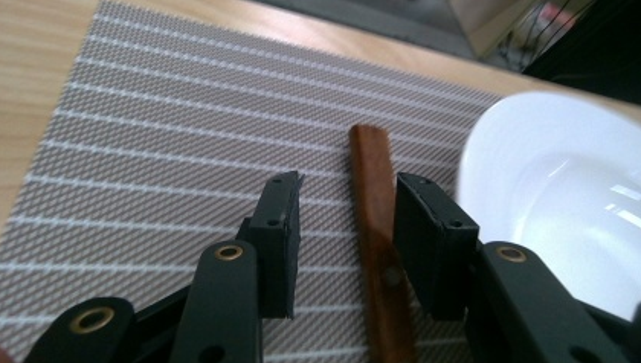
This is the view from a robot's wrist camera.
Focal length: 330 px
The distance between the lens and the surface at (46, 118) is 0.105 m.
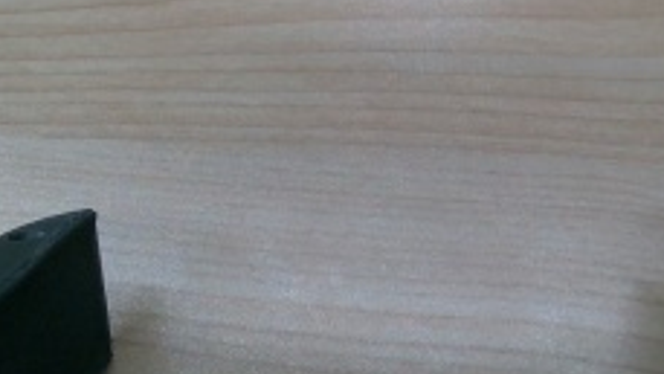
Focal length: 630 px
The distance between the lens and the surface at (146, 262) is 0.106 m.
